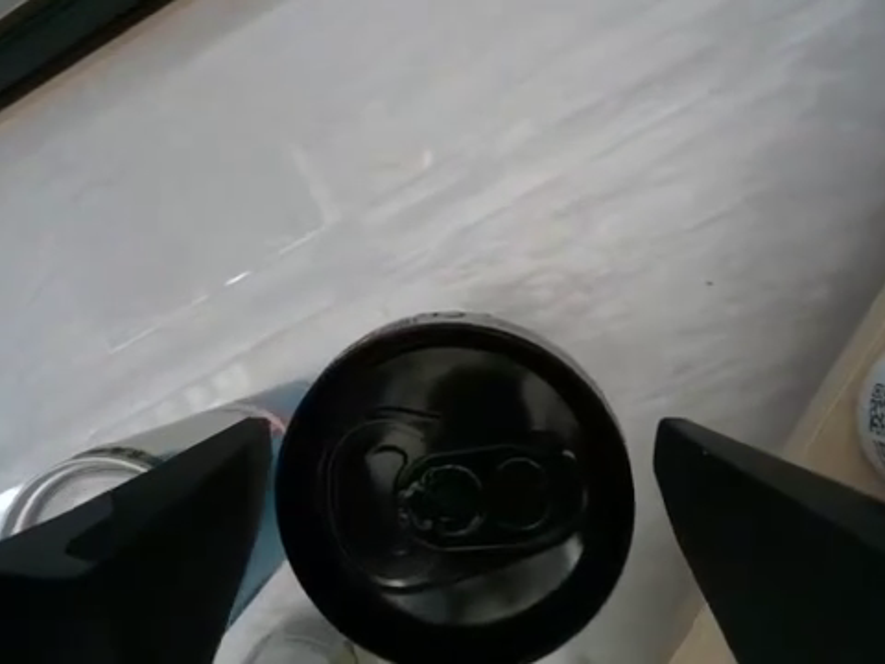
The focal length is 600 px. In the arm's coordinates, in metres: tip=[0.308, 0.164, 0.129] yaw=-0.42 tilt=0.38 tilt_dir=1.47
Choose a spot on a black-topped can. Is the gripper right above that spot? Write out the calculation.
Black-topped can: at (450, 489)
Going straight down, the gripper lands at: (458, 441)
Offset right in the picture ≈ 0.000 m
Offset up in the picture ≈ -0.004 m
Picture right, in the arm's axes = (cos(yaw), sin(yaw)) = (cos(-0.42), sin(-0.42)) = (0.913, -0.408)
Picture up, in the arm's axes = (-sin(yaw), cos(yaw)) = (0.408, 0.913)
Move = offset right × picture right + offset up × picture up = 0.000 × (0.913, -0.408) + (-0.004) × (0.408, 0.913) = (-0.002, -0.004) m
New position = tip + move = (0.308, 0.164) + (-0.002, -0.004) = (0.306, 0.160) m
Length of the move = √((-0.002)² + (-0.004)²) = 0.004 m
Lined up (within 0.02 m)? 0.004 < 0.02, so yes
